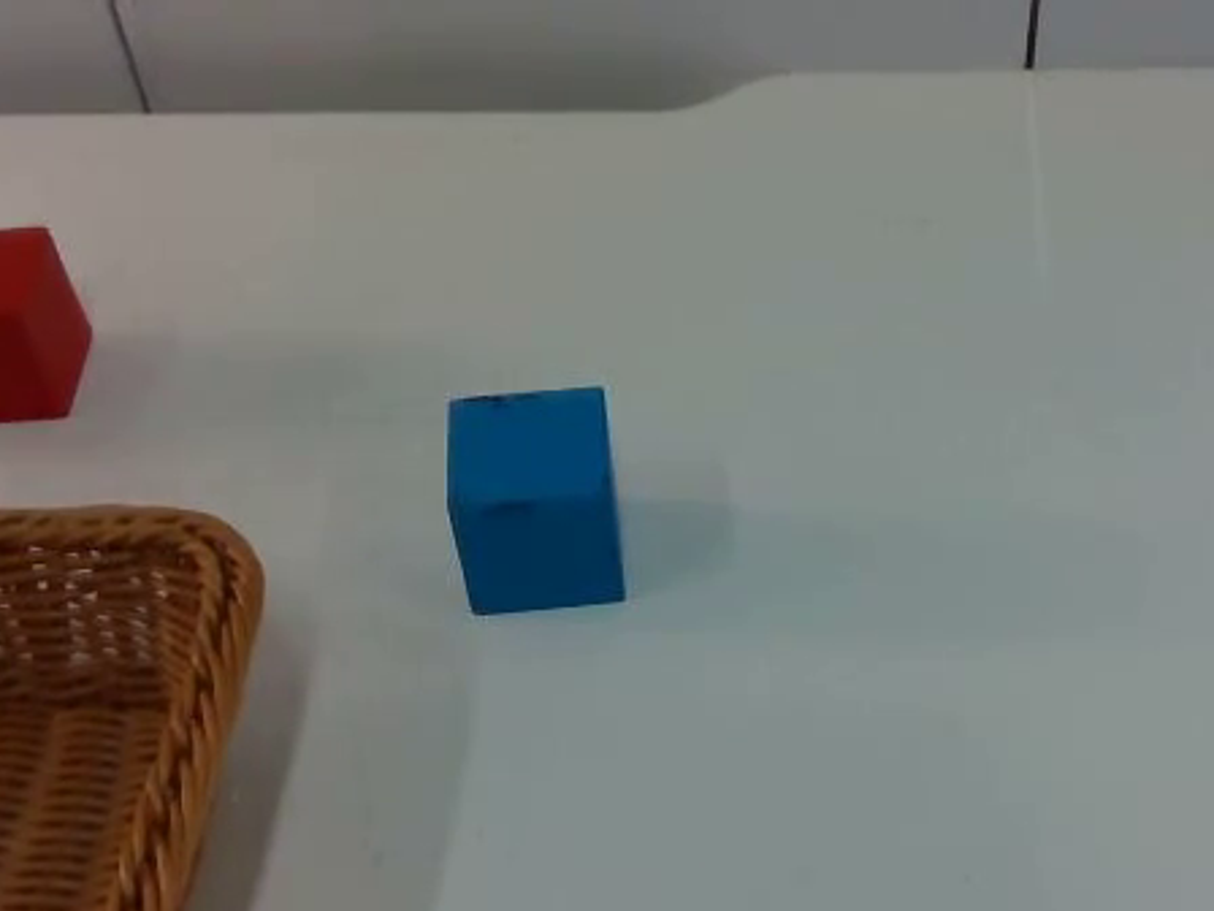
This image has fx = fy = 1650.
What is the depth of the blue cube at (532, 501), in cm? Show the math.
Real size ≈ 6.9 cm
Edge pixels: (522, 394), (543, 612)
Size in pixels = √((543 − 522)² + (612 − 394)²) = 219 px
Distance from the camera = focal length × real size ÷ size in pixels = 1650 × 6.9 ÷ 219 = 52.0 cm
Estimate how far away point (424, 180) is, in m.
0.69
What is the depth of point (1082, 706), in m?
0.50
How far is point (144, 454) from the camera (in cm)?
58.6
